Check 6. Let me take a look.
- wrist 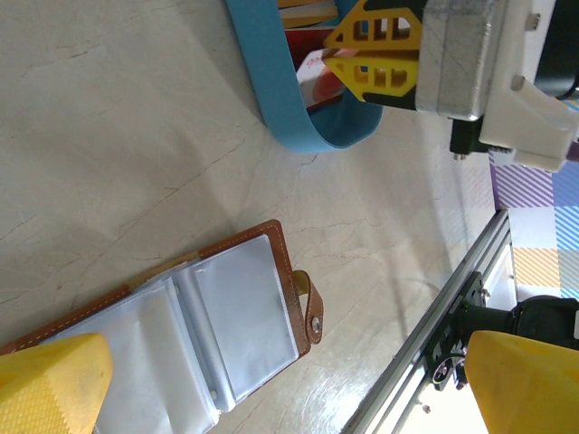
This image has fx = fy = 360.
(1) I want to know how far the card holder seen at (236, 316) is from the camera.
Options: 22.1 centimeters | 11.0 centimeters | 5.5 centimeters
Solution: 22.1 centimeters
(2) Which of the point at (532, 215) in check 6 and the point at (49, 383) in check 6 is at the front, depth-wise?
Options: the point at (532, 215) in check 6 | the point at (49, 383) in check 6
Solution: the point at (49, 383) in check 6
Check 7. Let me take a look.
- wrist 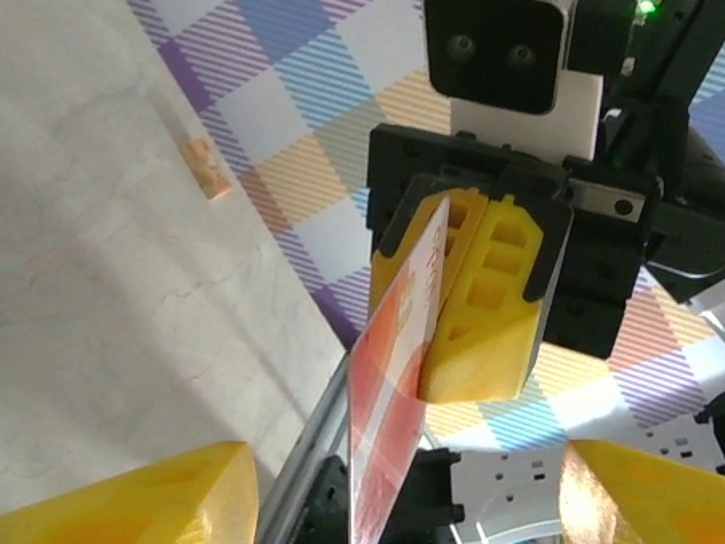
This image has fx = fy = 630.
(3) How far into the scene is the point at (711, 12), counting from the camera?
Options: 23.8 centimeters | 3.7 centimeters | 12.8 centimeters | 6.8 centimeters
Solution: 23.8 centimeters
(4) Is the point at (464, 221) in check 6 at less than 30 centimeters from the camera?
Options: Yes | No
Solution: No
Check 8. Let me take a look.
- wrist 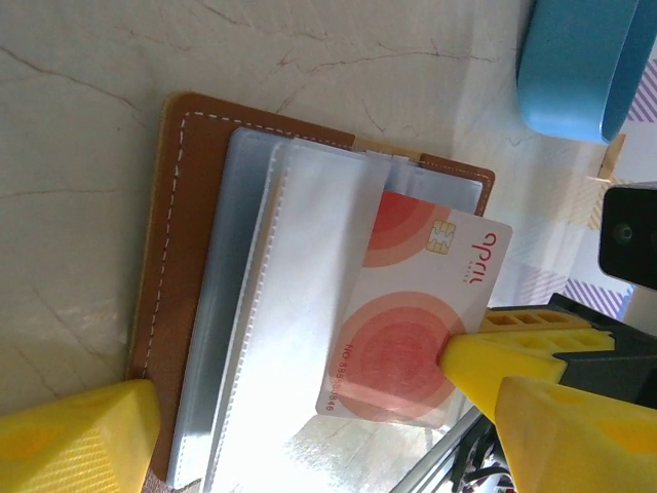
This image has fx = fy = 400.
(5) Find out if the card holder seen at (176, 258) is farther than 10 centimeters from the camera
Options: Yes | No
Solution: No
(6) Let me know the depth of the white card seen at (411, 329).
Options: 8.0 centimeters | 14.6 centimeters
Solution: 14.6 centimeters
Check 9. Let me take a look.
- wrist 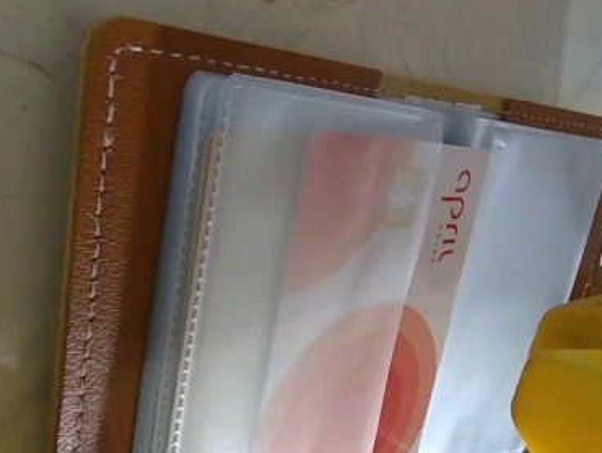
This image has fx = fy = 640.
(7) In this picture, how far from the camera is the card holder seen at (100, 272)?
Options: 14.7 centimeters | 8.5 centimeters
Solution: 8.5 centimeters
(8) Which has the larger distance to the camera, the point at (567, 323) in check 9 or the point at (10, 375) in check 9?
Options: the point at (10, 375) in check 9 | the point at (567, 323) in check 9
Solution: the point at (567, 323) in check 9
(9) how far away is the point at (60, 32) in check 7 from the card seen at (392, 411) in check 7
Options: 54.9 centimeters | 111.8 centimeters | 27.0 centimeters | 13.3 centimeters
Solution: 54.9 centimeters
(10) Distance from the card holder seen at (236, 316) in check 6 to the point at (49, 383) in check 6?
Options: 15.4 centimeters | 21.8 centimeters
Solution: 15.4 centimeters
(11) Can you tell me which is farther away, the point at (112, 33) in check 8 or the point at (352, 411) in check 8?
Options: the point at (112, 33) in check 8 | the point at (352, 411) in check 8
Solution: the point at (352, 411) in check 8
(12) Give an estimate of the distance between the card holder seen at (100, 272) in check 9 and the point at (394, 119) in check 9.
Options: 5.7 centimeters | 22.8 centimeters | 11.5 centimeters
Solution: 5.7 centimeters
